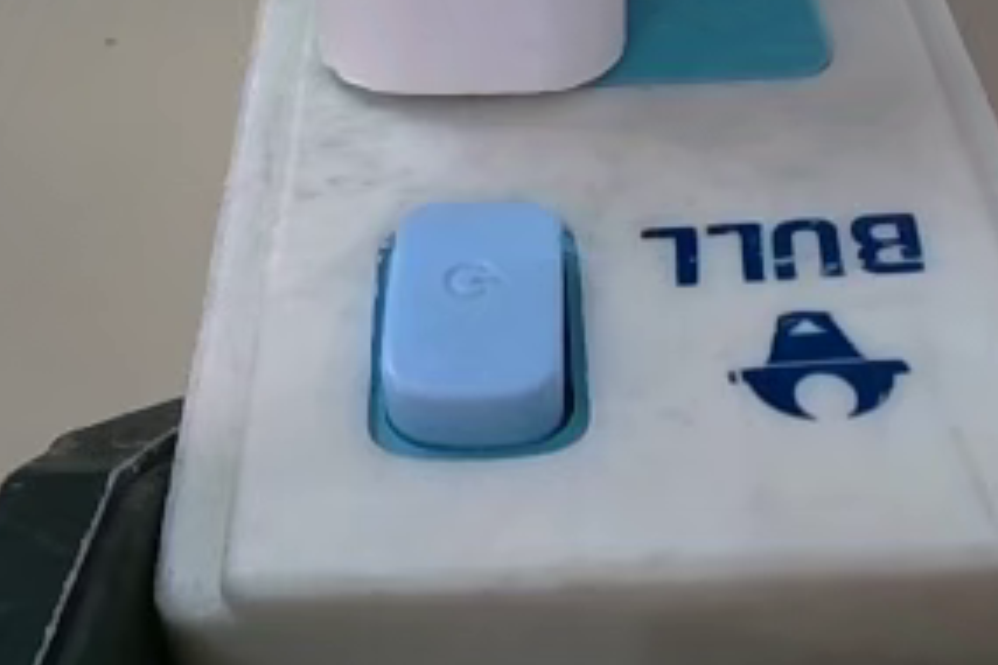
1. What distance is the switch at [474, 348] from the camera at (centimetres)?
The camera is separated from the switch at [474, 348] by 8.0cm.
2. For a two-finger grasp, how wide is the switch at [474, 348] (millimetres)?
The width across the switch at [474, 348] works out to 11mm.
